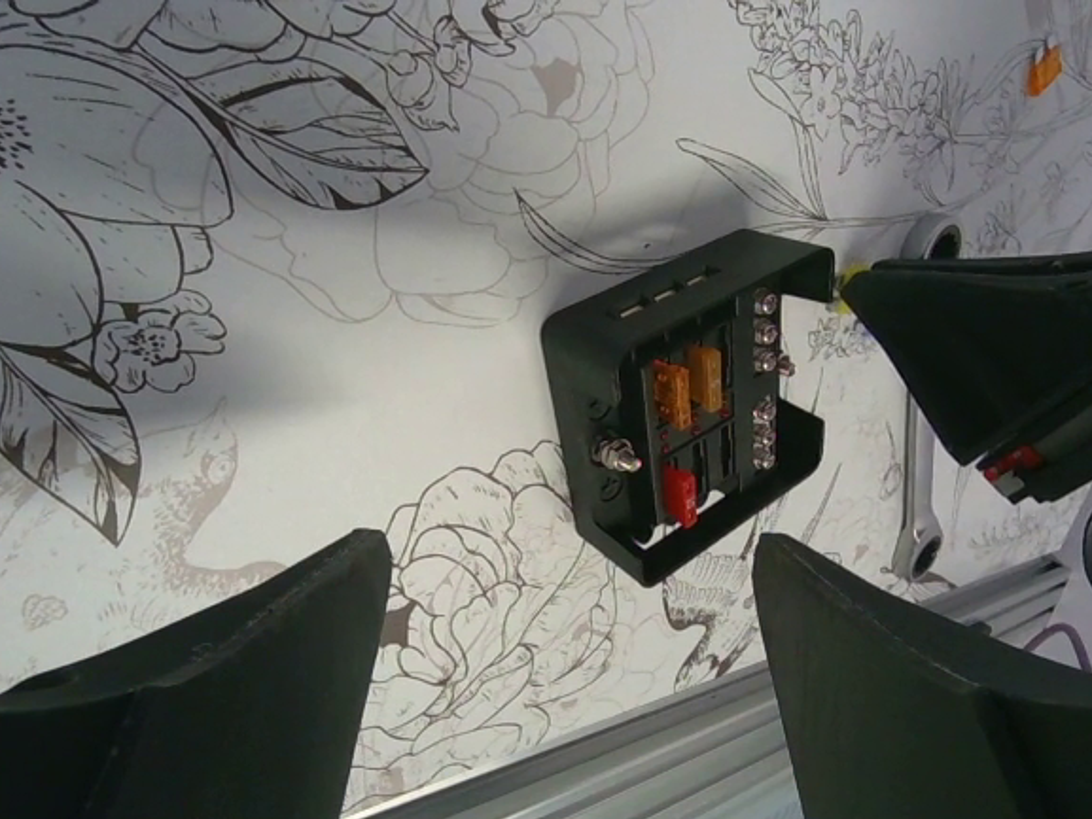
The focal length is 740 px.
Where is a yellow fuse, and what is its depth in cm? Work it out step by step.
Location: (701, 358)
Opposite edges: (703, 346), (706, 408)
Span in pixels = sqrt((706 - 703)^2 + (408 - 346)^2) = 62 px
Actual span: about 1.8 cm
Distance from the camera = focal length * actual span / span in pixels = 740 * 1.8 / 62 = 21.5 cm
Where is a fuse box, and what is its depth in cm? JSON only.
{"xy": [684, 439], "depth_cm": 22.7}
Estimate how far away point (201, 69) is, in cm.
13.5
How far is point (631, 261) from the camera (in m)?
0.22
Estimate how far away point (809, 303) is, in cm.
28.0
